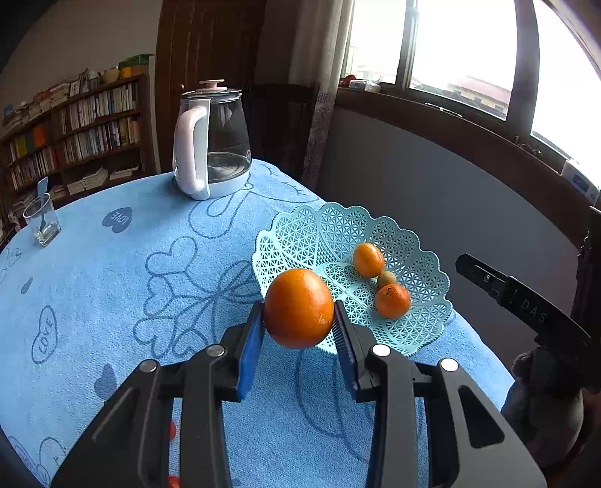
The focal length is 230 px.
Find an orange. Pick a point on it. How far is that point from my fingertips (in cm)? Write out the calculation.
Where the fingertips would meet: at (297, 307), depth ≈ 13.1 cm
Orange: at (299, 304), depth ≈ 10.0 cm
Ahead = object depth - fingertip depth = 10.0 - 13.1 = -3.1 cm
Right of the fingertips ≈ 0.1 cm
Down from the fingertips ≈ -1.0 cm
Distance = √(ahead² + right² + down²) = √((-3.1)² + 0.1² + (-1.0)²) = 3.3 cm
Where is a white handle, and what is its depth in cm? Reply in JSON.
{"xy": [191, 143], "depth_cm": 26.8}
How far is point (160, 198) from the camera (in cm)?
36.5
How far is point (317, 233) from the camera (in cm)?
30.0
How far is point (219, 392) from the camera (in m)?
0.064
